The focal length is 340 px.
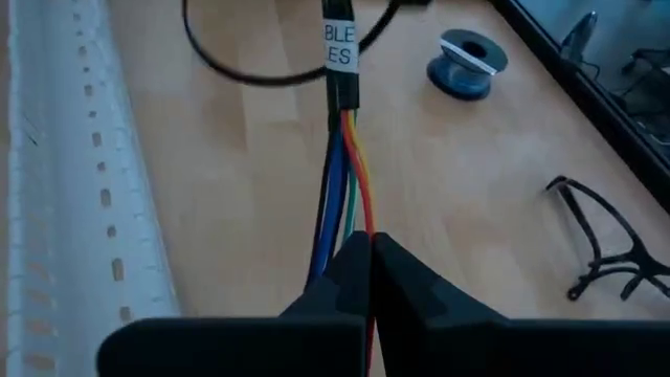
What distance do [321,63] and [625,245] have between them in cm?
31.0

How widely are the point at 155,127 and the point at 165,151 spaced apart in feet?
0.081

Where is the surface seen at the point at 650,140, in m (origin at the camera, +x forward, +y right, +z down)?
(0.314, 0.292, -0.046)

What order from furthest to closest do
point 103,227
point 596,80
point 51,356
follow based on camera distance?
point 596,80
point 103,227
point 51,356

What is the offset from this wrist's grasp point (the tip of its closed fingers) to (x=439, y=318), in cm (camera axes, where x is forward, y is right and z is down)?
(-5.2, 0.7, 0.3)

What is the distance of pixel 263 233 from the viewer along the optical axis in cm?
21.8

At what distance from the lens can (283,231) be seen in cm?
22.2

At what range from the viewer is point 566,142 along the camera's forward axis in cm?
32.7

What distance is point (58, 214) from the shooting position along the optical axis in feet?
0.650

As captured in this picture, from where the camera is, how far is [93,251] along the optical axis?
7.50 inches

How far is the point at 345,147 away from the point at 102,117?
21.2 centimetres

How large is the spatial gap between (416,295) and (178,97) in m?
0.262

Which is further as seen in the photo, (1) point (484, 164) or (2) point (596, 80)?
(2) point (596, 80)

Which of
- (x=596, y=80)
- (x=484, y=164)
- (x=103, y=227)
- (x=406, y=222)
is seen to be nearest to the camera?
(x=103, y=227)

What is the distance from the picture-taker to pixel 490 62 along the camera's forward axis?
0.314 metres

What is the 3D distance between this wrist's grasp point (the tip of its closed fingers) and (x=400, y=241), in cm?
13.5

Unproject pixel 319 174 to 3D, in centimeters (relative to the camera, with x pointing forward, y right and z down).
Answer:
(25.3, -1.4, -1.1)

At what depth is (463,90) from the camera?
0.325 metres

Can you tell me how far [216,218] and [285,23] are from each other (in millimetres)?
236

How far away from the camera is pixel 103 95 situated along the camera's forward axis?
25.2 cm

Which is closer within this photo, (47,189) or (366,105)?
(47,189)

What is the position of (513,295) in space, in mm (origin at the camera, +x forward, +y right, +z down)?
(232, 120, 73)

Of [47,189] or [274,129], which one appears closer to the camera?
[47,189]

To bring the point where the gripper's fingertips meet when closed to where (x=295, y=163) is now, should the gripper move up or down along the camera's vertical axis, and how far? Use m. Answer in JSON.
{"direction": "up", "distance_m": 0.038}

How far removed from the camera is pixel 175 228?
208mm

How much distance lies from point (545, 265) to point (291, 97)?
0.241 meters

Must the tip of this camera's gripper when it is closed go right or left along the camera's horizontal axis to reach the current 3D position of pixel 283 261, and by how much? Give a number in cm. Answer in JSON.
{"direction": "left", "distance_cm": 4.5}
